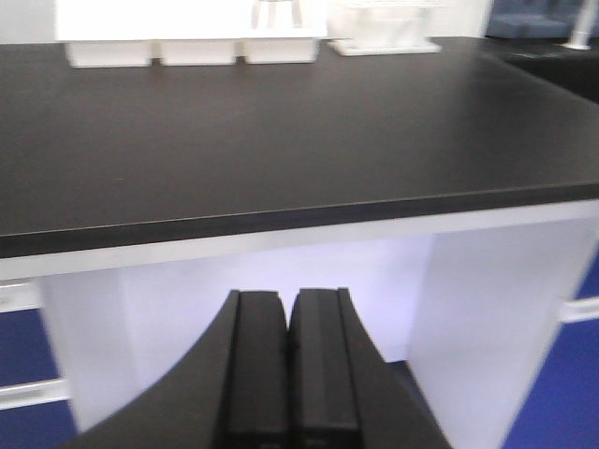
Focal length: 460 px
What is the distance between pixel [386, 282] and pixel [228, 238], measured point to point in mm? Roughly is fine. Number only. 682
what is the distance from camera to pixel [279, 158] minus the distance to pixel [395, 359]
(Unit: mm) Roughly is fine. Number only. -689
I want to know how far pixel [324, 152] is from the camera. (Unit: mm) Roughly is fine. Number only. 543
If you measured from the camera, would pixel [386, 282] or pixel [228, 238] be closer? pixel [228, 238]
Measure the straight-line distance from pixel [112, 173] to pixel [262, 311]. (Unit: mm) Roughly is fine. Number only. 419
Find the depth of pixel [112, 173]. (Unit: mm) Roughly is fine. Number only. 486
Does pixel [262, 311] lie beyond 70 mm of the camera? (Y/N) Y.
